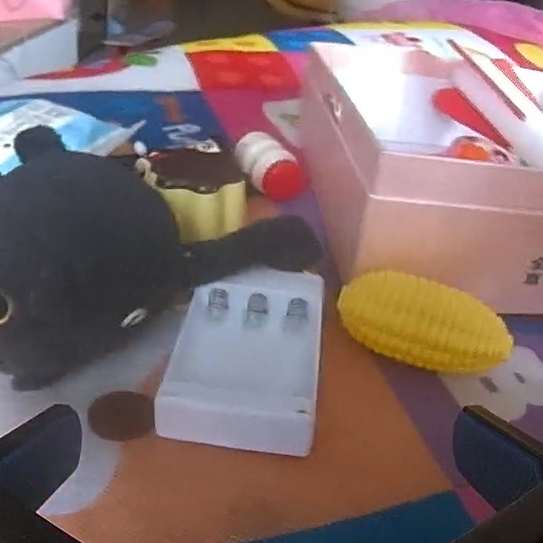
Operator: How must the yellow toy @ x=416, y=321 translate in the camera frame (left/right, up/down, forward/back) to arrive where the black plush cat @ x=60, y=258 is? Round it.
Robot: 0.11 m to the left, then 0.02 m up, then 0.04 m back.
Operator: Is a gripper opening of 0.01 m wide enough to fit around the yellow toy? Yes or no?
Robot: No.
